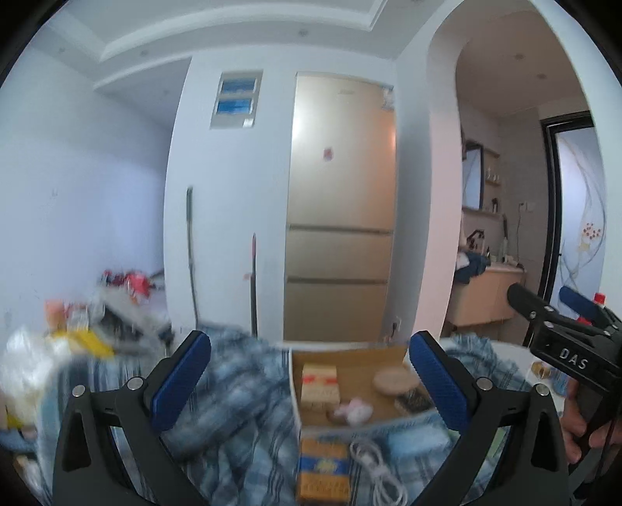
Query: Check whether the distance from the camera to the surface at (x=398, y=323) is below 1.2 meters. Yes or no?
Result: no
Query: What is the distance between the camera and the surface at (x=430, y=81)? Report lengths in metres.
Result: 1.04 meters
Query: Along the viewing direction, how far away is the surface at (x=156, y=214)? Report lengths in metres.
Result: 3.01 meters
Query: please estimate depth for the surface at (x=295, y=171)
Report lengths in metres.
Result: 1.04 meters
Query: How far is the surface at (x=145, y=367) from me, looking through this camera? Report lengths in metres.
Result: 0.29 meters
